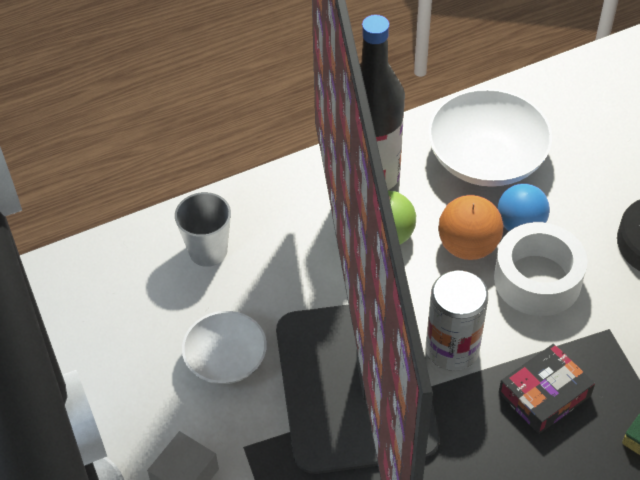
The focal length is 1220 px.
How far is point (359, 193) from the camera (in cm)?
111.9
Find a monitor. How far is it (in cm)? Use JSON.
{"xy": [372, 296], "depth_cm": 111.4}
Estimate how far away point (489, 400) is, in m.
1.445
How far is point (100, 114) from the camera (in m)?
2.694
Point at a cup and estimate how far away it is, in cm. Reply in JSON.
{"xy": [202, 221], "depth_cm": 157.7}
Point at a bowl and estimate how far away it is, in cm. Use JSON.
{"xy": [490, 136], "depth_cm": 169.3}
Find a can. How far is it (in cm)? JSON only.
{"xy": [456, 320], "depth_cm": 138.1}
